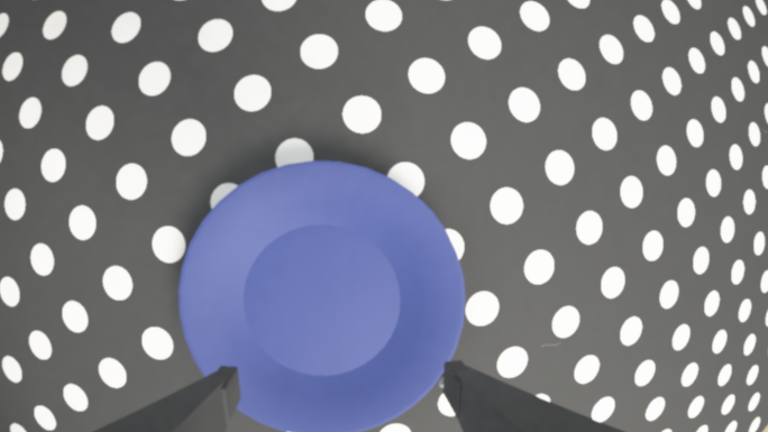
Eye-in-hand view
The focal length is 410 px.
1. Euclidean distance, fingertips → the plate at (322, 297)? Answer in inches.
5.0 in.
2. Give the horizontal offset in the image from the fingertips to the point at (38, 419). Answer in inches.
11.4 in left.
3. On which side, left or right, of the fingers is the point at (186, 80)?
Left.
